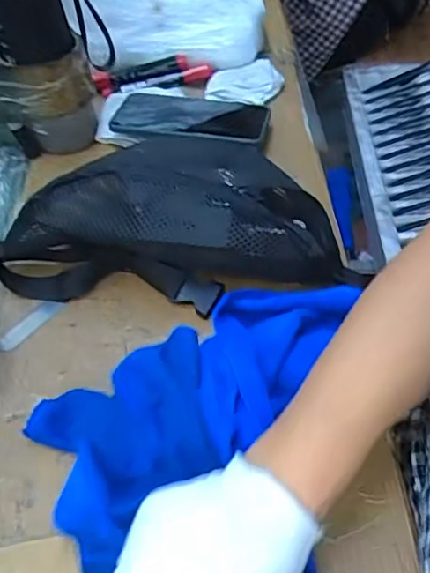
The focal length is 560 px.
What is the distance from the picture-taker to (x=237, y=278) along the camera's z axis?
1.550 feet

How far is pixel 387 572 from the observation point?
1.089 feet

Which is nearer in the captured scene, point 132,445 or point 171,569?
point 171,569

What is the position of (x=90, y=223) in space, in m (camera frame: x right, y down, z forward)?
(-0.099, -0.051, 0.464)

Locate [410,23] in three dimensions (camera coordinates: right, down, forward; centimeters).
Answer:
(39.8, -53.6, 109.2)

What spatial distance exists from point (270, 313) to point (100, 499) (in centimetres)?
18.2

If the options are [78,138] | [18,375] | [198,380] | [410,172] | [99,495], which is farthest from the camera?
[410,172]

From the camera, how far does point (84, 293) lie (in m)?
0.498

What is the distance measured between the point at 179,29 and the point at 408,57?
2.281 feet

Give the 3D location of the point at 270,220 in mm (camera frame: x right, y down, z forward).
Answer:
(45, -53, 441)

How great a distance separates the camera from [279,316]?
43.8cm

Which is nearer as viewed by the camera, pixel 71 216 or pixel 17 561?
pixel 17 561

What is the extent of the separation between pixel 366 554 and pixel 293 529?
3.32 inches

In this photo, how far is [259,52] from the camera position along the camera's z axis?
69.6 cm

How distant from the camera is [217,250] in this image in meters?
0.438

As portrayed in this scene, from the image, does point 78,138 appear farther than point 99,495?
Yes

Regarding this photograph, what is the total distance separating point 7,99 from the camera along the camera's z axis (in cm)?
57.7

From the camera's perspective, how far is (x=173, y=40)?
26.35 inches

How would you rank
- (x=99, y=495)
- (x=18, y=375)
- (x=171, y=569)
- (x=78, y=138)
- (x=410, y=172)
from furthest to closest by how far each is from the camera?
(x=410, y=172) > (x=78, y=138) > (x=18, y=375) > (x=99, y=495) > (x=171, y=569)

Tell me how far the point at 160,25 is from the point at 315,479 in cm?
57.6

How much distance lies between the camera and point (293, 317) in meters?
0.435

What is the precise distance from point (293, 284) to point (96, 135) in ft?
1.029

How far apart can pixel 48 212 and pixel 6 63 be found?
0.624ft
